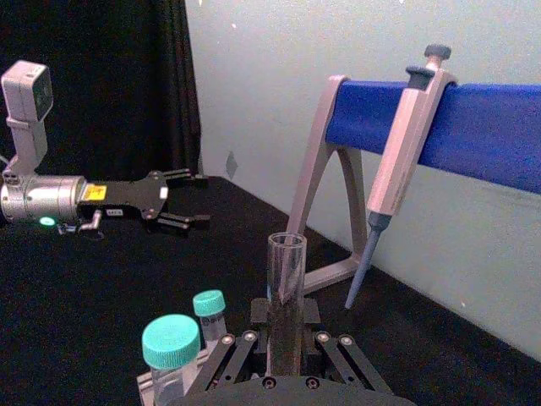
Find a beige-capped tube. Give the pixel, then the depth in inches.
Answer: Not in frame.
Which would the camera see as farther away: the surface at <236, 119> or the surface at <77, 242>?
Answer: surface at <236, 119>
